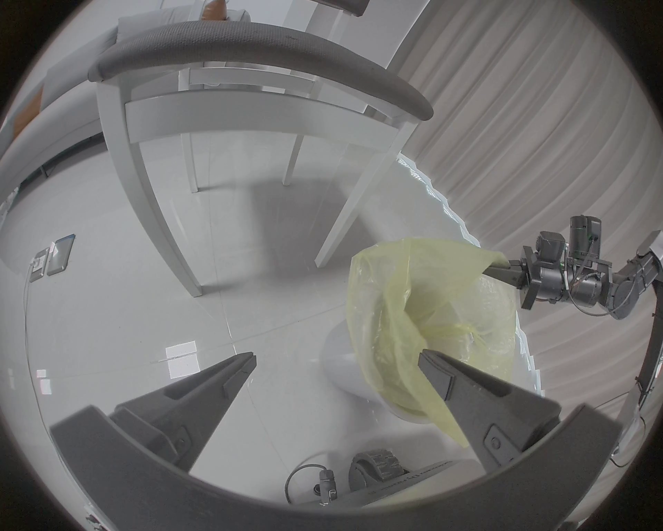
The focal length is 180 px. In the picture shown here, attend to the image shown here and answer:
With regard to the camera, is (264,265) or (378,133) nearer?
(378,133)

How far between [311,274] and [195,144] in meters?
0.827

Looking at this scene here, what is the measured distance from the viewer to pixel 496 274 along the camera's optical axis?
212mm

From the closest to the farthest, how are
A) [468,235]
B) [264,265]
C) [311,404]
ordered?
[311,404] < [264,265] < [468,235]

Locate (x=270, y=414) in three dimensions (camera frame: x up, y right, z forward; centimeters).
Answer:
(-30.5, -12.7, 29.3)

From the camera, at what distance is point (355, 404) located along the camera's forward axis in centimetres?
35.9

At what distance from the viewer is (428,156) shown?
3.946 feet

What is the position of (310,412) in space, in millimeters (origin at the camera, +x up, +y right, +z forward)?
(-317, -47, 320)

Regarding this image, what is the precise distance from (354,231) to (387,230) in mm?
173

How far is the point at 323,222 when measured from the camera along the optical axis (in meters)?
0.613

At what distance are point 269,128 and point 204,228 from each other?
16.58 inches

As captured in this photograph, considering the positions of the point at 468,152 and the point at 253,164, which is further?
the point at 468,152

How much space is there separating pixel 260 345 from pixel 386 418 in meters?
0.365

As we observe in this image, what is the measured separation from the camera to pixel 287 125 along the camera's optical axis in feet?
0.492

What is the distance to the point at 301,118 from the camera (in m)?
0.149

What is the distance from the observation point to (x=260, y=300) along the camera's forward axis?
40.8 cm

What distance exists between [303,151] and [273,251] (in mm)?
668

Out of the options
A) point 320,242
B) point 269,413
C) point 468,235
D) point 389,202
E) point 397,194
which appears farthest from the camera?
point 468,235

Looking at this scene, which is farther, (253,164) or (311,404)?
(253,164)

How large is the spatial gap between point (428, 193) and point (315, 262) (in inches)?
47.21

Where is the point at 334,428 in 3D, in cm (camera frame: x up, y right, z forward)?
(-36.3, 0.6, 31.6)

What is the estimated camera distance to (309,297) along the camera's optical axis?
45.9cm

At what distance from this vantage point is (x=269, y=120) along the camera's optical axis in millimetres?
137
